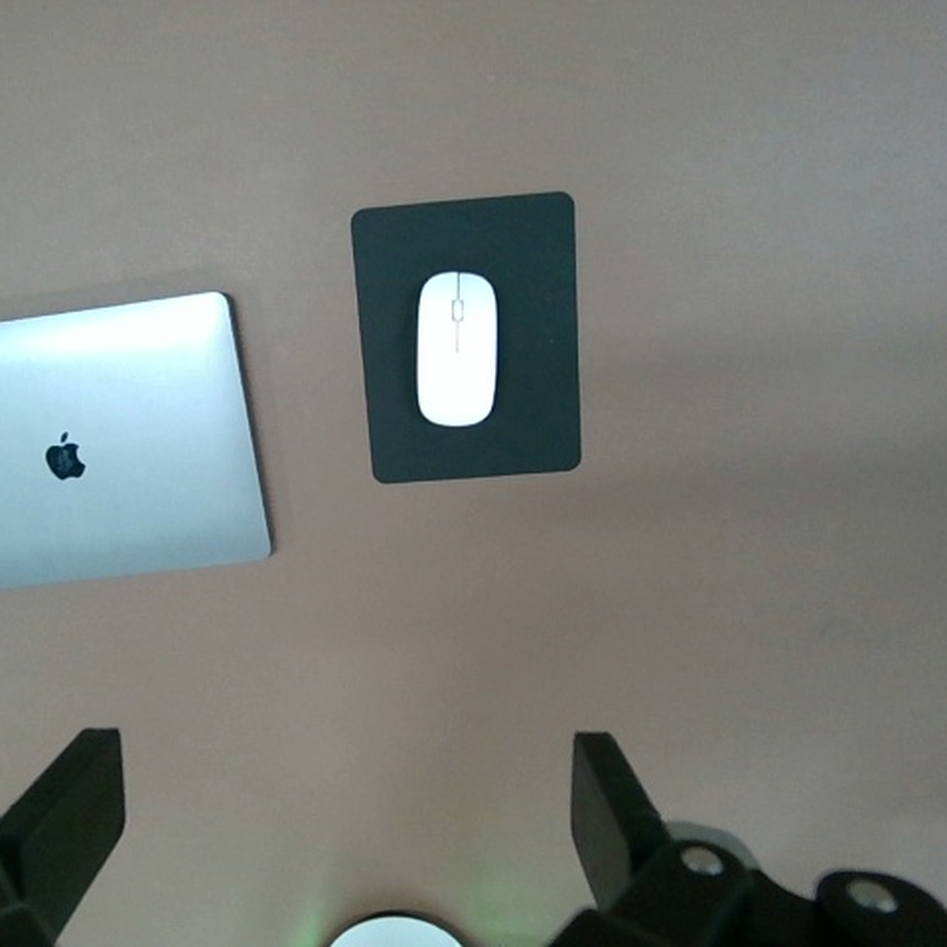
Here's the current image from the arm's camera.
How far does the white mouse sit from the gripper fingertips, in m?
0.424
